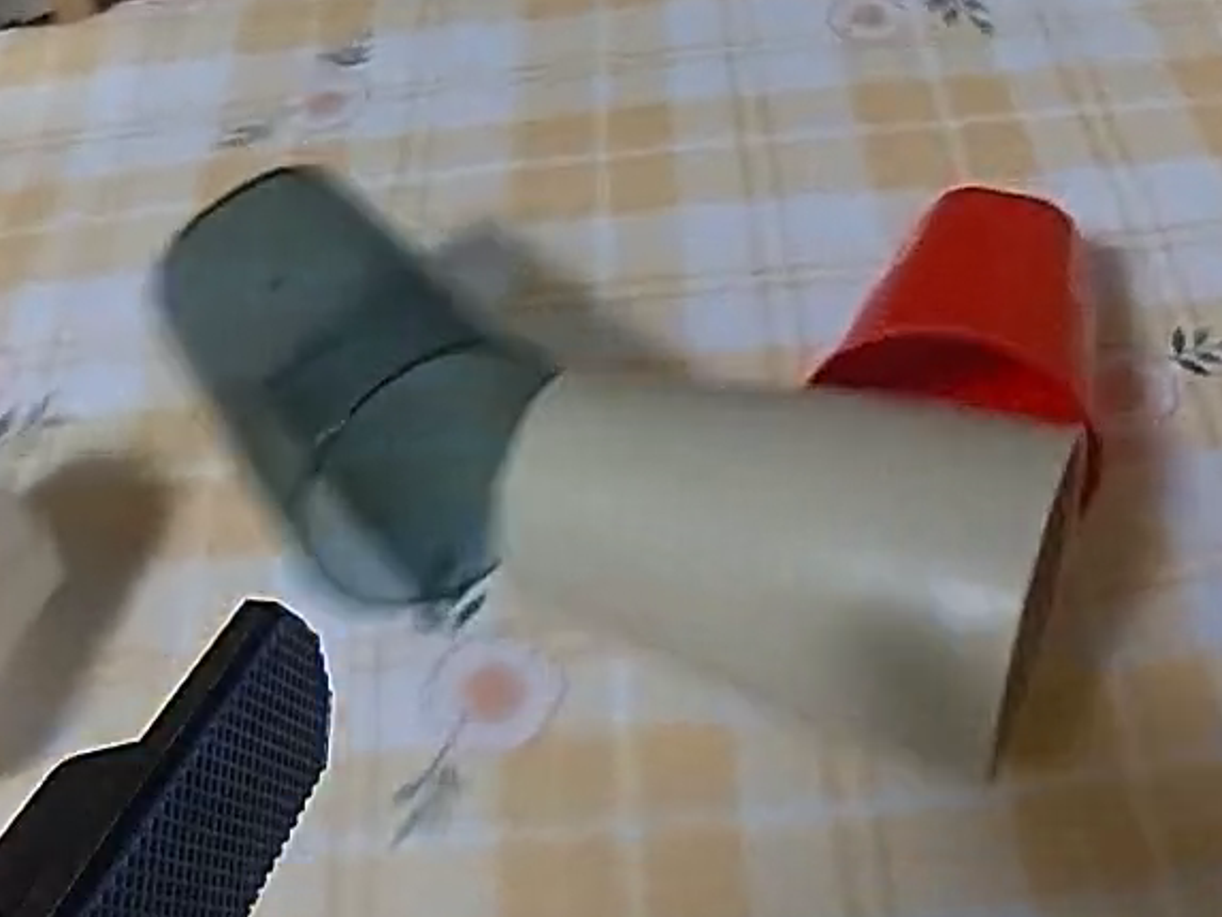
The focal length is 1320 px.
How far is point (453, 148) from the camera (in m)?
0.396
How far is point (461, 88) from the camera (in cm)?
41.6
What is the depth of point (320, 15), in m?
0.445
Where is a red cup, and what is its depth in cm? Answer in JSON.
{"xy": [975, 318], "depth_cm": 26.2}
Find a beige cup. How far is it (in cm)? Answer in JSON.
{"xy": [856, 559], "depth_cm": 22.8}
